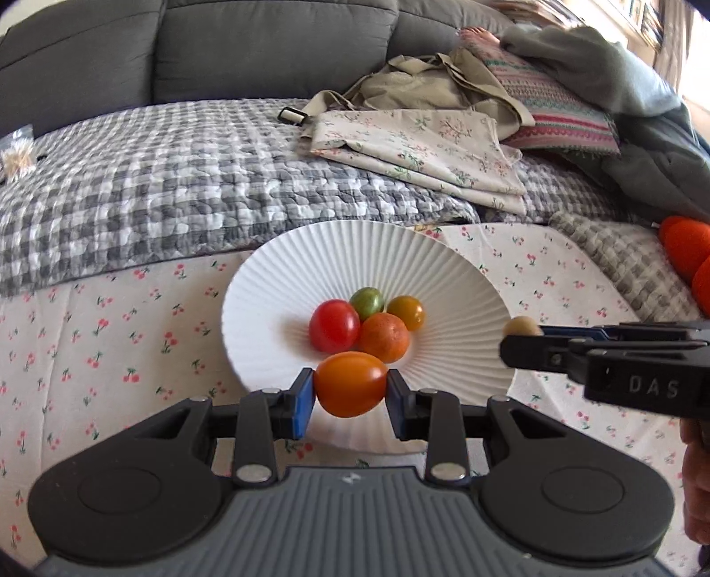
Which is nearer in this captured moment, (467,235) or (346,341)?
(346,341)

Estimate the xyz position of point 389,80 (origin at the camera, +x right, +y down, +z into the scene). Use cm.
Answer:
(8.3, -45.9, 58.4)

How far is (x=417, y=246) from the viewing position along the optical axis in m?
0.299

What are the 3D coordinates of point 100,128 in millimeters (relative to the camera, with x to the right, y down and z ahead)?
(-497, -338, 450)

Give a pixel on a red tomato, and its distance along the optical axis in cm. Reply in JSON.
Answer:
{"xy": [334, 325], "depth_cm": 22.2}

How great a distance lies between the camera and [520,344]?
0.501ft

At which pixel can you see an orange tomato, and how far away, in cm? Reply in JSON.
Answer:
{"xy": [352, 383], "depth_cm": 13.8}

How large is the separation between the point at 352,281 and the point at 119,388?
0.212 metres

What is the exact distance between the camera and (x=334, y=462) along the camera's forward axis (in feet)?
0.616

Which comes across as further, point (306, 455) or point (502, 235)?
point (502, 235)

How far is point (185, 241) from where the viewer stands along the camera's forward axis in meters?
0.289

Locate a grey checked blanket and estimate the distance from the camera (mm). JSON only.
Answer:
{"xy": [169, 178], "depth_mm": 299}

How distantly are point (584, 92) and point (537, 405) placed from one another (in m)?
0.645

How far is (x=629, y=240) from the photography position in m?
0.349

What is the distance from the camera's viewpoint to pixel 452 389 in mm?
208

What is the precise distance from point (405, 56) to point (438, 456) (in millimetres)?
814

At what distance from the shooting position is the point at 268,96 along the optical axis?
637 mm

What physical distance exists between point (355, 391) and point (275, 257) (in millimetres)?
159

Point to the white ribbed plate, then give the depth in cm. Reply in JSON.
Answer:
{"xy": [462, 320], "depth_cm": 25.8}

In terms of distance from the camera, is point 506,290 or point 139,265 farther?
point 506,290

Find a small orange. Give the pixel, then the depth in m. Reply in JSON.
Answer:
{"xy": [384, 337], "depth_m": 0.224}

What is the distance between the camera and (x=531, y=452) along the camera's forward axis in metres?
0.062
